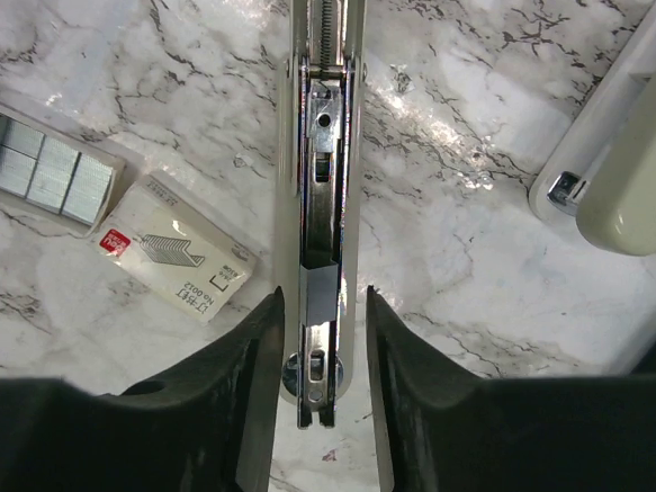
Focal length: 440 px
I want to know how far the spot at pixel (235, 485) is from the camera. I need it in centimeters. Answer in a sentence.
It's about 7.9 centimetres away.

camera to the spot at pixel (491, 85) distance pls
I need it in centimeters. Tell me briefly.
Looks like 17.0 centimetres.

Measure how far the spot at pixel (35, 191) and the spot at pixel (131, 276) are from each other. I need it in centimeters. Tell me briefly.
About 4.7 centimetres apart.

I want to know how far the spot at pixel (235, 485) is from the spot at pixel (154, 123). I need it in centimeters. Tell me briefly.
Around 13.3 centimetres.

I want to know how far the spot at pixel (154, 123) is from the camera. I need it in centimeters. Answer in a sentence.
I'd estimate 16.6 centimetres.

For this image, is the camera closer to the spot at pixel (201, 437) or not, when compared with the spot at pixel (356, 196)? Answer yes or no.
Yes.

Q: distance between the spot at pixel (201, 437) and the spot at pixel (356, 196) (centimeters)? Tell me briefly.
Looks like 13.0 centimetres.

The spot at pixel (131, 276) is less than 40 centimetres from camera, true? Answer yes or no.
Yes.

